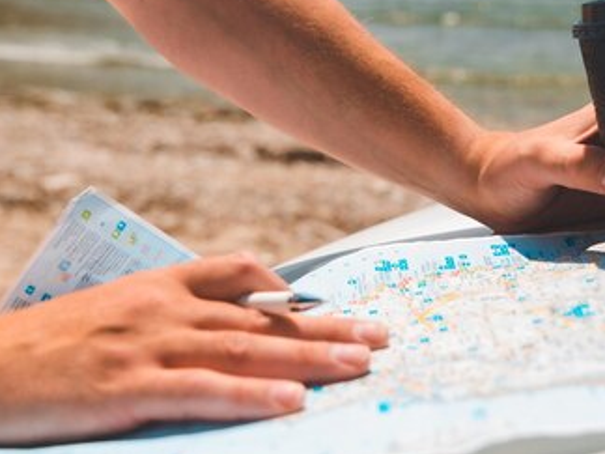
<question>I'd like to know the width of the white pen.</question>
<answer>I'd estimate 1.1 centimeters.</answer>
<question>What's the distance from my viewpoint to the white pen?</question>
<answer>92.5 centimeters, roughly.</answer>
